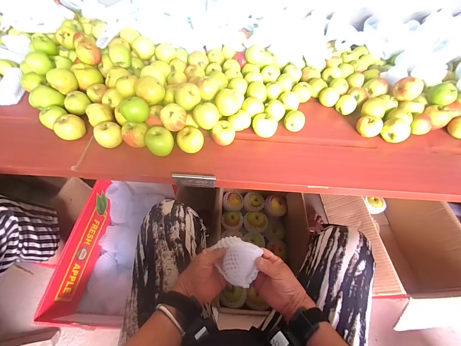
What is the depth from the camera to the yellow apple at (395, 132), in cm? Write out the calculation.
Edges: (380, 132), (411, 132)
Physical span across the view ≈ 8.4 cm
Span in the image = 411 - 380 = 31 px
Focal length ≈ 210 px
Distance = focal length * physical span / span in the image = 210 * 8.4 / 31 = 56.9 cm
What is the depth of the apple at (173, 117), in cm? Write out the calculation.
Edges: (173, 103), (173, 131)
Physical span across the view ≈ 6.9 cm
Span in the image = 131 - 103 = 28 px
Distance = focal length * physical span / span in the image = 210 * 6.9 / 28 = 51.8 cm
